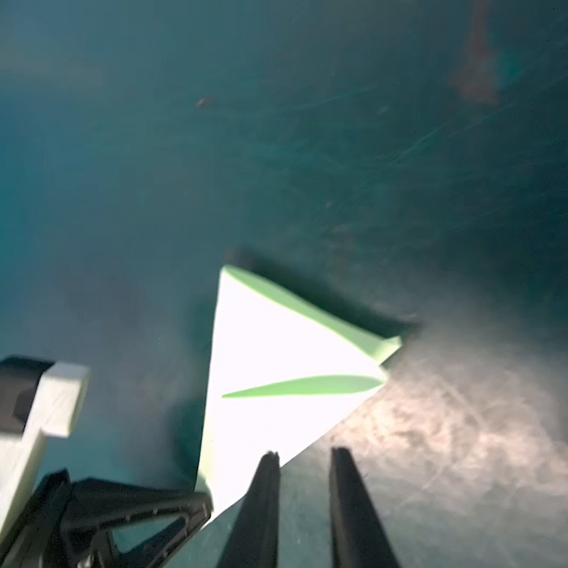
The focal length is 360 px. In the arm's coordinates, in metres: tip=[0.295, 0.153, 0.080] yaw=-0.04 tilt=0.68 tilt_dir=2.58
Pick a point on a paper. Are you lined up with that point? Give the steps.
Paper: at (297, 364)
Spot straight below the gripper: (383, 376)
Error right in the image ≈ -0.041 m
Error up in the image ≈ -0.005 m (measured in the arm's xy plane; from this camera angle, the point appears above the landing spot)
Image right, in the arm's axes = (cos(yaw), sin(yaw)) = (cos(-0.04), sin(-0.04)) = (0.999, -0.040)
Image up, in the arm's axes = (-sin(yaw), cos(yaw)) = (0.040, 0.999)
Move = error right × image right + error up × image up = -0.041 × (0.999, -0.040) + (-0.005) × (0.040, 0.999) = (-0.041, -0.003) m
Goal = tip + move = (0.295, 0.153) + (-0.041, -0.003) = (0.254, 0.150) m
Length of the move = √((-0.041)² + (-0.003)²) = 0.041 m
Lined up (within 0.02 m)? 0.041 ≥ 0.02, so no
